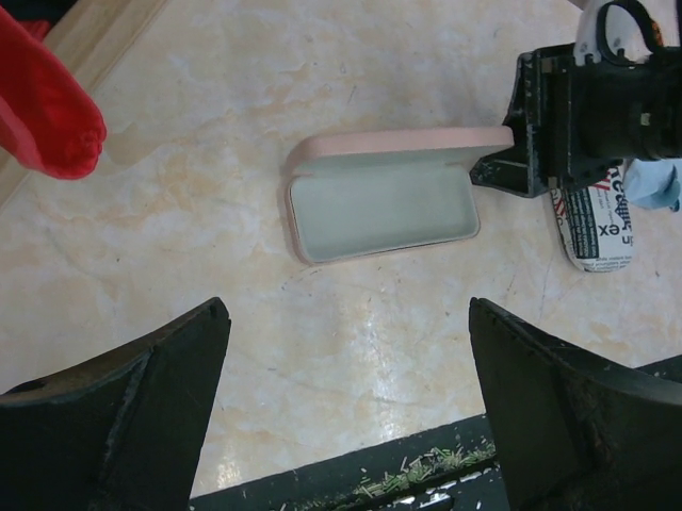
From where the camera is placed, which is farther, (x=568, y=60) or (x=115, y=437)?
(x=568, y=60)

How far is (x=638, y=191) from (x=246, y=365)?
44.0cm

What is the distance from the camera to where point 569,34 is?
466 millimetres

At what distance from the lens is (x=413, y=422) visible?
32.3 cm

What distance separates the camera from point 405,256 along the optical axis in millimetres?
348

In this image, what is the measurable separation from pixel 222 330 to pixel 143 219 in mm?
183

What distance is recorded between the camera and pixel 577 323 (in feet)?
1.286

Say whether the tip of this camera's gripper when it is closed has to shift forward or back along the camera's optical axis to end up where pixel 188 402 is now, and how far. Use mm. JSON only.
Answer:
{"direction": "back", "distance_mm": 37}

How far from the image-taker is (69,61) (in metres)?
0.252

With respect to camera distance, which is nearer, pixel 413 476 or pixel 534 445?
pixel 534 445

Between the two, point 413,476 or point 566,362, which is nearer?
point 566,362

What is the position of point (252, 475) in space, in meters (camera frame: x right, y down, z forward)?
(-0.064, 0.149, 0.280)

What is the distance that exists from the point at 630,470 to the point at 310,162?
247mm

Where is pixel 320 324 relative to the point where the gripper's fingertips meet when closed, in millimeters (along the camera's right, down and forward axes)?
(-21, 32, 165)

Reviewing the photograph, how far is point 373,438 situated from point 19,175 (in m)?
0.300

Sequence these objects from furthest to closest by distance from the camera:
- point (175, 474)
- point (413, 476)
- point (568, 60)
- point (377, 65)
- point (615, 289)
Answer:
1. point (615, 289)
2. point (377, 65)
3. point (413, 476)
4. point (568, 60)
5. point (175, 474)

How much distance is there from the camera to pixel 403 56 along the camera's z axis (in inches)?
15.18

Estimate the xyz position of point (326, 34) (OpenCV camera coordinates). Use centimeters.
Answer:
(-1.7, -19.5, 36.4)

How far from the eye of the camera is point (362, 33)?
376mm

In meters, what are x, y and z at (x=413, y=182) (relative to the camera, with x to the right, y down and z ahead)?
(0.059, -0.064, 0.362)

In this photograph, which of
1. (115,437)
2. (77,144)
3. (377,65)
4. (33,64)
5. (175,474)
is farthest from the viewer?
(377,65)

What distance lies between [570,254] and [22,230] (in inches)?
17.29

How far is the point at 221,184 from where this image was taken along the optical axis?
0.310 metres

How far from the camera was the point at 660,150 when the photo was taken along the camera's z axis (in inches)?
9.65

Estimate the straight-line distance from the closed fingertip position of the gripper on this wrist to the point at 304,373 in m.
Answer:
0.171

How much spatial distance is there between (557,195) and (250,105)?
294mm

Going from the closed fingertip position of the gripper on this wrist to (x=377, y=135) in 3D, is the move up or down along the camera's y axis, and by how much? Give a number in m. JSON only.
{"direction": "up", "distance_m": 0.098}
